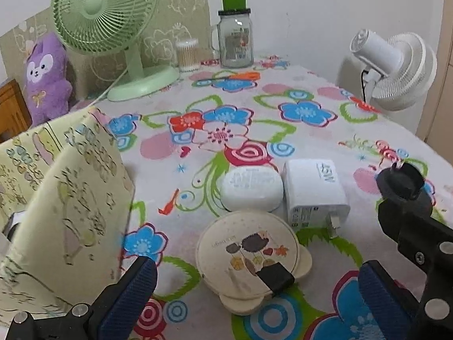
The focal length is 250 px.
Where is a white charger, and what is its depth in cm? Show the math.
Location: (314, 193)
Endpoints: (286, 201), (345, 193)
Size in pixels = sqrt((345 - 286)^2 + (201 - 193)^2) = 60 px
True size ≈ 4.6 cm
Depth = focal length * true size / size in pixels = 250 * 4.6 / 60 = 19.2 cm
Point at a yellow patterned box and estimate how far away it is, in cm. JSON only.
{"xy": [62, 171], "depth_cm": 10.6}
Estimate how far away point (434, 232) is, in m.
0.073
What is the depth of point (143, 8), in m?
0.300
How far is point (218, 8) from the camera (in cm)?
50.9
